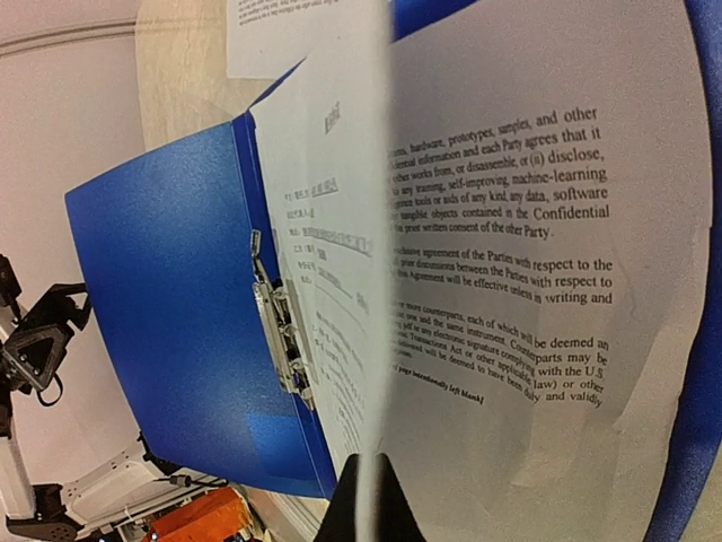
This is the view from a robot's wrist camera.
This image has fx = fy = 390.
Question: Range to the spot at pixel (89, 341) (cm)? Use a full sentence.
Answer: The range from the camera to the spot at pixel (89, 341) is 63.3 cm.

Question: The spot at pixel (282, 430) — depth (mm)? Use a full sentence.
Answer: From the viewpoint of this photo, the spot at pixel (282, 430) is 290 mm away.

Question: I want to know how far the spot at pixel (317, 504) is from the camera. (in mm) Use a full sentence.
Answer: Seen from the camera, the spot at pixel (317, 504) lies at a depth of 341 mm.

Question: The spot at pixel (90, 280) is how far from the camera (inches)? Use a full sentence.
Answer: The distance from the camera to the spot at pixel (90, 280) is 12.7 in.

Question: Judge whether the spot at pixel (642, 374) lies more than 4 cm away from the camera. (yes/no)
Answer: yes

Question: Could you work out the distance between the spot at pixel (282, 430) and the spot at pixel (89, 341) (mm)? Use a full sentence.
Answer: The real-world distance between the spot at pixel (282, 430) and the spot at pixel (89, 341) is approximately 595 mm.

